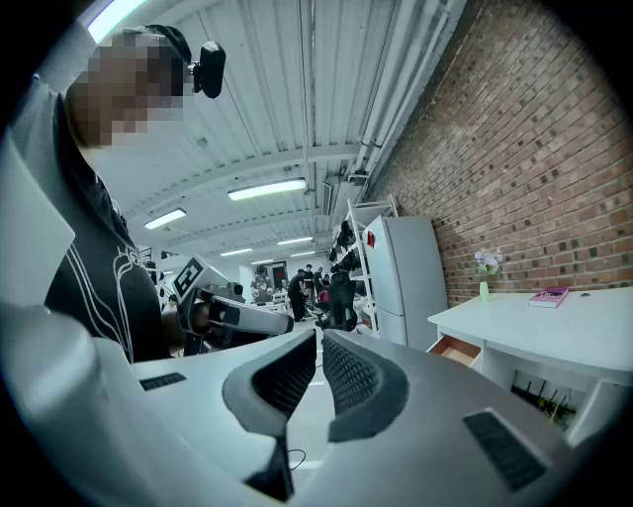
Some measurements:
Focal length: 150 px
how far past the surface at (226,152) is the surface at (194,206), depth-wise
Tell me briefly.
Close to 0.87 metres.
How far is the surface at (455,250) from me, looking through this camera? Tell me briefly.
Depth: 1.09 metres.
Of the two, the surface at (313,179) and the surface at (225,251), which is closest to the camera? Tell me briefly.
The surface at (313,179) is closer to the camera.
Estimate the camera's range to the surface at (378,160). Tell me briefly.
About 2.06 metres.
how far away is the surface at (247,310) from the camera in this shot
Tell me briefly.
Looks like 0.16 metres.
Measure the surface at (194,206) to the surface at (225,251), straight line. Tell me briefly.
Just about 2.04 metres.
